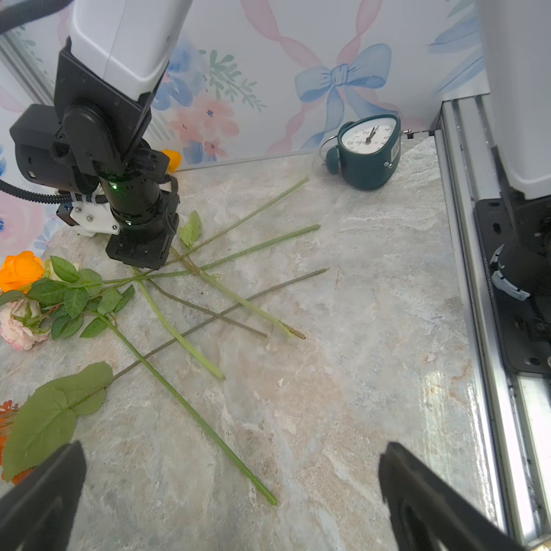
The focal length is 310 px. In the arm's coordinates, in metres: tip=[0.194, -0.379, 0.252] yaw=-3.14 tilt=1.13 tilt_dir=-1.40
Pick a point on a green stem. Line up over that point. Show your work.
Green stem: at (199, 419)
Going straight down, the gripper lands at: (321, 499)
Gap right in the image ≈ -0.122 m
Gap up in the image ≈ 0.072 m
Image right, in the arm's axes = (cos(yaw), sin(yaw)) = (cos(-3.14), sin(-3.14)) = (-1.000, -0.002)
Image up, in the arm's axes = (-sin(yaw), cos(yaw)) = (0.002, -1.000)
Move = gap right × image right + gap up × image up = -0.122 × (-1.000, -0.002) + 0.072 × (0.002, -1.000) = (0.122, -0.072) m
Target = tip + move = (0.194, -0.379) + (0.122, -0.072) = (0.316, -0.451) m
Length of the move = √(0.122² + (-0.072)²) = 0.142 m
Lined up before the move (within 0.02 m)? 0.142 ≥ 0.02, so no
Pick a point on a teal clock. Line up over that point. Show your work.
Teal clock: at (364, 155)
Going straight down, the gripper lands at: (321, 499)
Gap right in the image ≈ 0.124 m
Gap up in the image ≈ 0.352 m
Image right, in the arm's axes = (cos(yaw), sin(yaw)) = (cos(-3.14), sin(-3.14)) = (-1.000, -0.002)
Image up, in the arm's axes = (-sin(yaw), cos(yaw)) = (0.002, -1.000)
Move = gap right × image right + gap up × image up = 0.124 × (-1.000, -0.002) + 0.352 × (0.002, -1.000) = (-0.123, -0.352) m
Target = tip + move = (0.194, -0.379) + (-0.123, -0.352) = (0.071, -0.731) m
Length of the move = √((-0.123)² + (-0.352)²) = 0.373 m
Lined up before the move (within 0.02 m)? 0.373 ≥ 0.02, so no
